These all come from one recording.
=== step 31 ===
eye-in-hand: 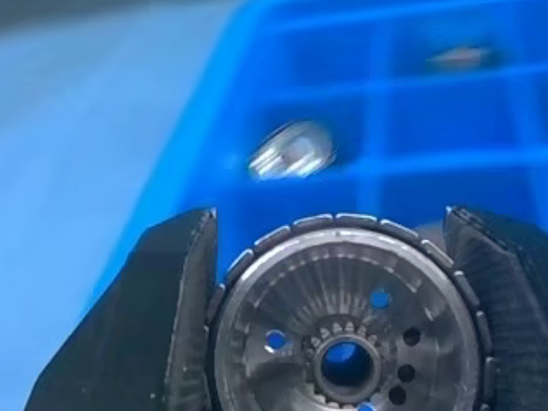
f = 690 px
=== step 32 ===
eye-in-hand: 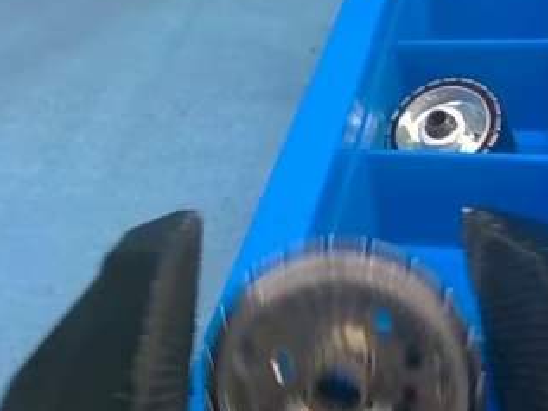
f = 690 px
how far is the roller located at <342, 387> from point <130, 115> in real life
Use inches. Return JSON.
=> {"answer_in": 9.1}
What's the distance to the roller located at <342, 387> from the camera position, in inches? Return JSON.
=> {"answer_in": 3.7}
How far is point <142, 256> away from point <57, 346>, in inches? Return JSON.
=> {"answer_in": 0.8}
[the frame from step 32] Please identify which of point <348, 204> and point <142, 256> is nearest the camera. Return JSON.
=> {"answer": "point <142, 256>"}
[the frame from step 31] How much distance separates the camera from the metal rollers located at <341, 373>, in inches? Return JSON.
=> {"answer_in": 3.8}
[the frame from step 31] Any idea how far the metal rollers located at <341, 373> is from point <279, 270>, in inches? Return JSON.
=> {"answer_in": 0.7}
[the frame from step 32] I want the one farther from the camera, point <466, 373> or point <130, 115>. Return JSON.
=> {"answer": "point <130, 115>"}
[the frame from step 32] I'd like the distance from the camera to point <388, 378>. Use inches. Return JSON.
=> {"answer_in": 3.6}
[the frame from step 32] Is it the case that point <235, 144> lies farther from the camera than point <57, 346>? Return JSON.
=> {"answer": true}
